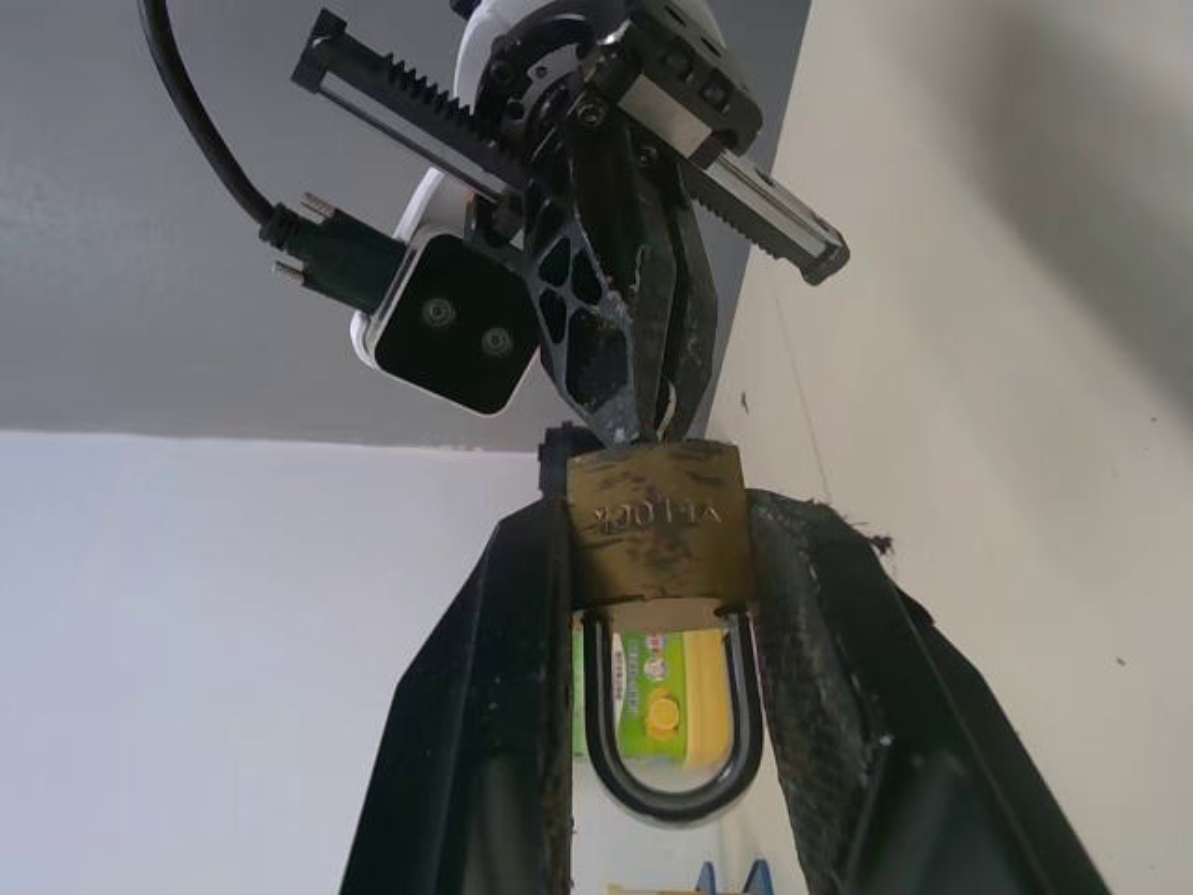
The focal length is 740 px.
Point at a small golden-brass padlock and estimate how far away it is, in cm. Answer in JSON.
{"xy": [660, 517], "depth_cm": 9.1}
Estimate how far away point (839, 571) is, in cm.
7.3
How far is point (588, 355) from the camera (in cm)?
11.7
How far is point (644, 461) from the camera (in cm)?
9.5
